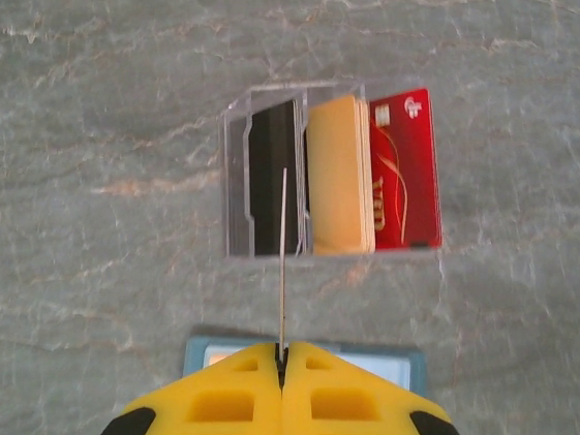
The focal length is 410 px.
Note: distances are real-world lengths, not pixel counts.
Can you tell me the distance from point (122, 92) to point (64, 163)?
6.2cm

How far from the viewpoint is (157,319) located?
26.0 centimetres

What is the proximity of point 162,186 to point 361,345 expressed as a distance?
17.1 centimetres

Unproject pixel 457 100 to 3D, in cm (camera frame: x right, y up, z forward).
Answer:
(12.5, 8.7, 30.6)

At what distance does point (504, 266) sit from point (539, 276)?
28mm

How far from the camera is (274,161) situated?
0.784 feet

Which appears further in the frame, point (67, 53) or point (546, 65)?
point (546, 65)

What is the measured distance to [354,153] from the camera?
0.226m

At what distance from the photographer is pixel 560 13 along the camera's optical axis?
327 mm

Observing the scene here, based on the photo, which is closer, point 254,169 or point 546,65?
point 254,169

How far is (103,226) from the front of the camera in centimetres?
26.1

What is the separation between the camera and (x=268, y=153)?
24.1 centimetres

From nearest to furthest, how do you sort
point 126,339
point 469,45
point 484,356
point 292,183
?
point 292,183, point 126,339, point 484,356, point 469,45

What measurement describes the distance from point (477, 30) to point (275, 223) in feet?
0.747

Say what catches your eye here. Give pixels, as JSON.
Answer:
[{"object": "thin card", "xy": [281, 257]}, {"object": "clear rack", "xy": [232, 184]}]

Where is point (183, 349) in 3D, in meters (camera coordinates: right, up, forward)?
(-0.069, -0.085, 0.260)

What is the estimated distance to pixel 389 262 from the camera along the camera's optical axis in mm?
285

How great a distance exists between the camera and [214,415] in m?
0.072
